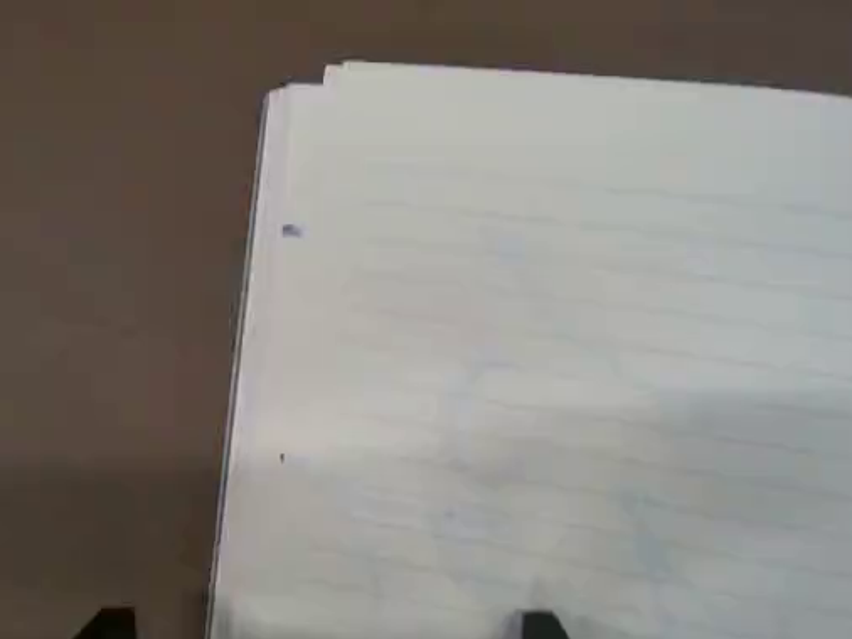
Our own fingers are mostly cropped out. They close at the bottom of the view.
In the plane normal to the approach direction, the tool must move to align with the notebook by fifty-four millimetres to the right and sixty-five millimetres up.
